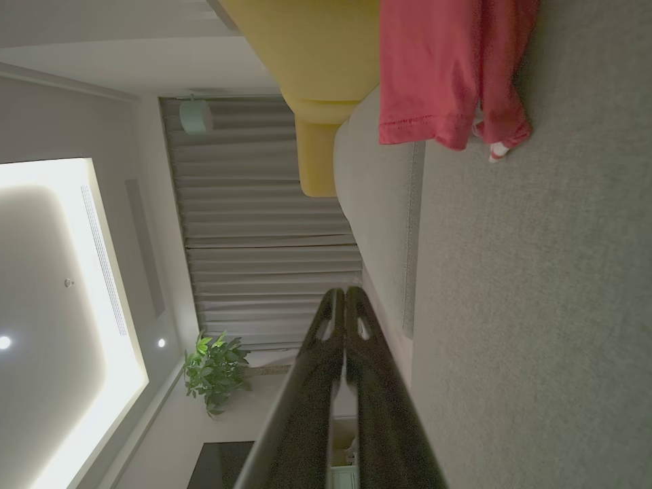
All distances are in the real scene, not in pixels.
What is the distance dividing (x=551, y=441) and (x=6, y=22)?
2.425 m

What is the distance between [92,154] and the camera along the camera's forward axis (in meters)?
2.922

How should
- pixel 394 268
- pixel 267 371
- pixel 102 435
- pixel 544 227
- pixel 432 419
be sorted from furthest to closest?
pixel 267 371
pixel 102 435
pixel 394 268
pixel 432 419
pixel 544 227

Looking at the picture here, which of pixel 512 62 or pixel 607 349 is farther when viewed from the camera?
pixel 512 62

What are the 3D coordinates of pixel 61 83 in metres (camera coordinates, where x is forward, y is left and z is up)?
(2.398, 1.812, 1.105)

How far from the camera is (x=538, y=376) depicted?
16.0cm

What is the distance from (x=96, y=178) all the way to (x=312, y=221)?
201.5 cm

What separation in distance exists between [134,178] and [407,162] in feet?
11.908

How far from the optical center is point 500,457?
0.190m

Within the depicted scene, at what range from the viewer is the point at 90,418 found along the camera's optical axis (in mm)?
2584

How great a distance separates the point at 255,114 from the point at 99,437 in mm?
3221

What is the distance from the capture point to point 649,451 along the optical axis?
4.06 inches

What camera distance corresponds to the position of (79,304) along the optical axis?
2687 millimetres

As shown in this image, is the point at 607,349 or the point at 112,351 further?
the point at 112,351

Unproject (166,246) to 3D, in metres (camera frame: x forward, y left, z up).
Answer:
(3.871, 1.803, -0.033)

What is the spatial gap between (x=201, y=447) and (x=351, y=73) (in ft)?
10.448

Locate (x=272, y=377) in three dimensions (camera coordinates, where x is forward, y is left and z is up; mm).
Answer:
(3688, 607, -1503)

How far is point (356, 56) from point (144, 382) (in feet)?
11.714

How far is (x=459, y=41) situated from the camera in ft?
0.577

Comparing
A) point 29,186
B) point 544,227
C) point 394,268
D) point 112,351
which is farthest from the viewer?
point 112,351

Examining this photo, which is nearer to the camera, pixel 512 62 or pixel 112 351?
pixel 512 62

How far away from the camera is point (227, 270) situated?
4002 mm

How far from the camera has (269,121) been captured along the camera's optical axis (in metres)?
3.538
